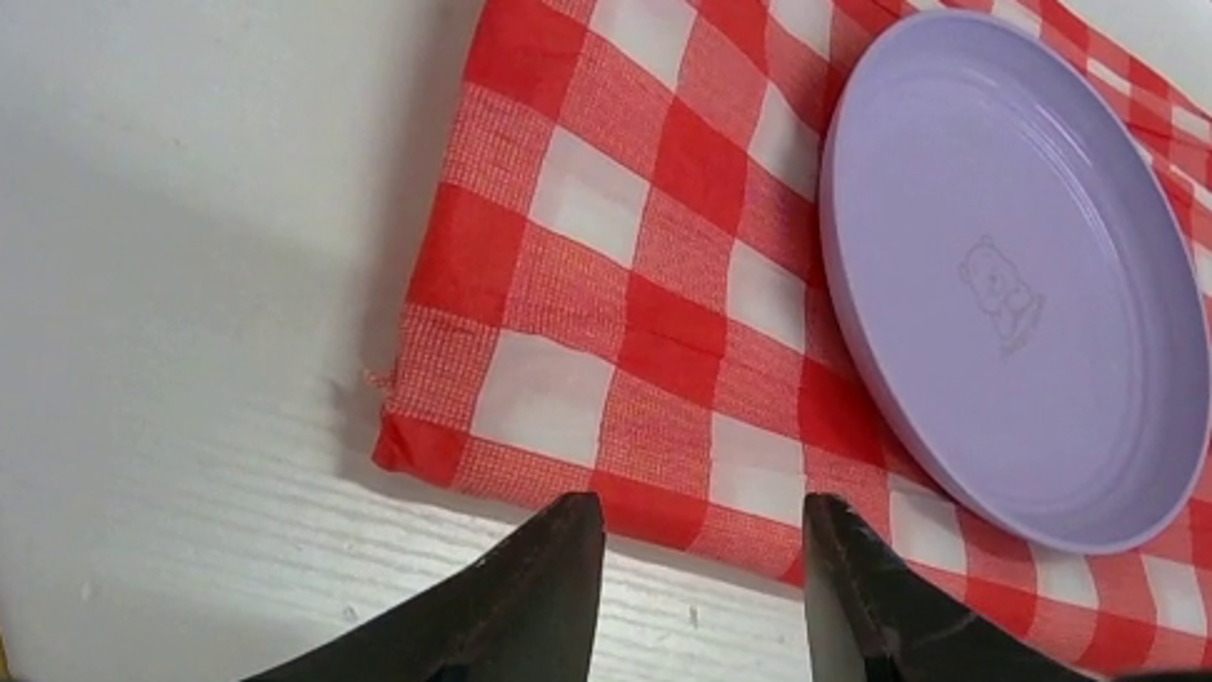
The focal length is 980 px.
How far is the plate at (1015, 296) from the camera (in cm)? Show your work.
Actual size ≈ 19.2 cm
Opposite edges: (888, 34), (1141, 541)
Size in pixels = √((1141 − 888)² + (541 − 34)²) = 567 px
Depth = focal length × actual size / size in pixels = 980 × 19.2 / 567 = 33.2 cm
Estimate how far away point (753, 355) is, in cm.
27.5
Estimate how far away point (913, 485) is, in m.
0.30
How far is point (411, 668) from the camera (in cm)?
8.1
